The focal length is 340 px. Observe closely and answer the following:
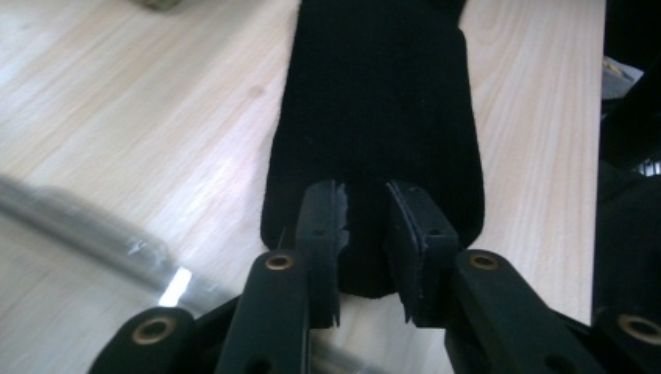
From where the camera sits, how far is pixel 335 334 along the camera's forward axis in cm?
10.1

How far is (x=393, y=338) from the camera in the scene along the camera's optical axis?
10.5 cm

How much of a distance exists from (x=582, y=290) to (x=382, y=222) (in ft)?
0.30

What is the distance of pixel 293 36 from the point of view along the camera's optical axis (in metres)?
0.14

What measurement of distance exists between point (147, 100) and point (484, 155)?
0.446 feet

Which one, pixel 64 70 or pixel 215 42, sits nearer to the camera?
pixel 64 70

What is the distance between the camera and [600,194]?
0.23 m

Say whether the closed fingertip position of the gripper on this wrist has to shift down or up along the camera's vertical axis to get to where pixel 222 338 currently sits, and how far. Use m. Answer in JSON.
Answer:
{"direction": "down", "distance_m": 0.021}

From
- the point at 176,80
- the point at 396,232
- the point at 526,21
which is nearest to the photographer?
the point at 396,232

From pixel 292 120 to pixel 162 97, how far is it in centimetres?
5.1

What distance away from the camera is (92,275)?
0.09m

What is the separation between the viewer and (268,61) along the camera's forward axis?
14.1cm

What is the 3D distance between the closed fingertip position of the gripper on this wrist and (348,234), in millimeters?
23

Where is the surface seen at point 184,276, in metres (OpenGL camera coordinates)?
(-0.043, -0.026, -0.099)

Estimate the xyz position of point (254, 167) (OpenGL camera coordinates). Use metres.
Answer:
(-0.026, 0.007, -0.118)

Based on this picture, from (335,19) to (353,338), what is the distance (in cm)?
13.2

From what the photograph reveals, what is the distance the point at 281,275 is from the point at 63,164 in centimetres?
8.8

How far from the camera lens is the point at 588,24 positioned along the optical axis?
0.21m

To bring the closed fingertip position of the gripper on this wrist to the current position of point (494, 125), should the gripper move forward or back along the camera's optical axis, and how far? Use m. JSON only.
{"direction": "forward", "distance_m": 0.042}

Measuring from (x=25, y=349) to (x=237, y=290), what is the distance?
52mm

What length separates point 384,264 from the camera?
0.09m

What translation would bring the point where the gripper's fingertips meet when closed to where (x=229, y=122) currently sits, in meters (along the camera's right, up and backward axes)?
(-0.047, 0.031, -0.011)

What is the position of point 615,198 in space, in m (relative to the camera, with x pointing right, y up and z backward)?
(0.183, -0.007, -0.216)

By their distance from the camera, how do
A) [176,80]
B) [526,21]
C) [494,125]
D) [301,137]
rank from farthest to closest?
[526,21]
[494,125]
[176,80]
[301,137]

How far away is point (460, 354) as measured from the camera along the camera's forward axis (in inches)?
2.62

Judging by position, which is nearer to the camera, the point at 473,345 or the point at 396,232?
the point at 473,345
